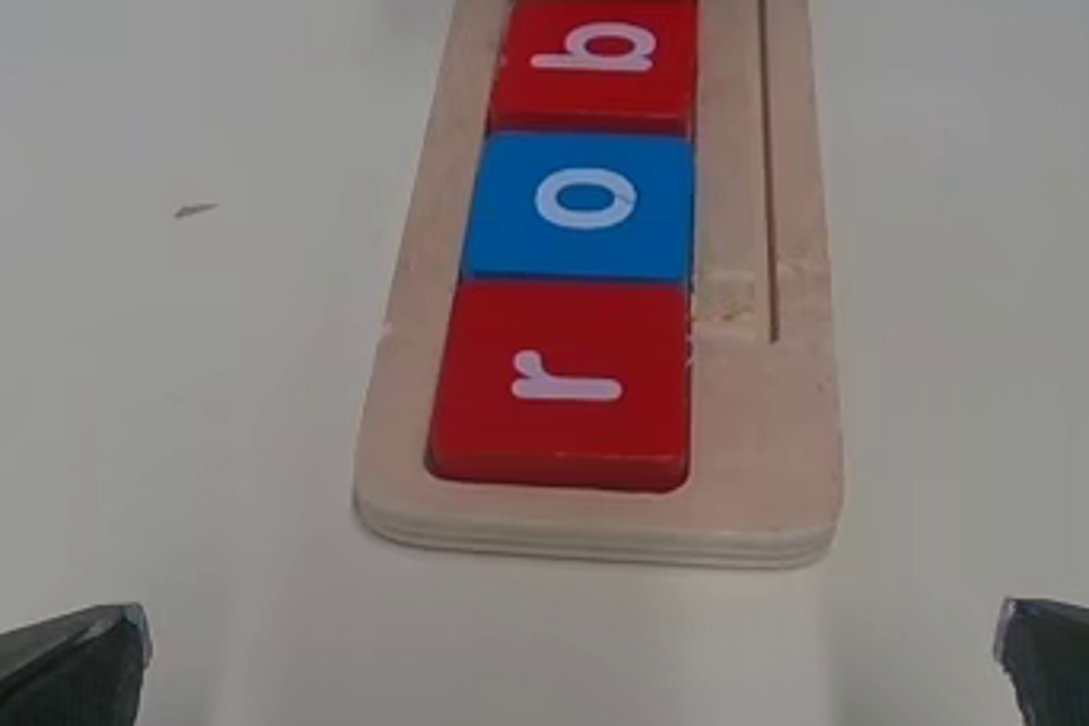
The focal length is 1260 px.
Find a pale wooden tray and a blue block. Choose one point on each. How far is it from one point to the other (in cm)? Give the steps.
Pale wooden tray: at (762, 501), depth ≈ 16.0 cm
Blue block: at (571, 205), depth ≈ 18.2 cm
Gap across the image ≈ 4.9 cm
Depth gap = 18.2 - 16.0 = 2.2 cm
Distance = sqrt(gap across the image^2 + depth gap^2) = sqrt(4.9^2 + 2.2^2) = 5.4 cm
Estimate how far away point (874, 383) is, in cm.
17.6
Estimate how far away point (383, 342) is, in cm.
17.9
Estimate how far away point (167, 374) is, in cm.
18.6
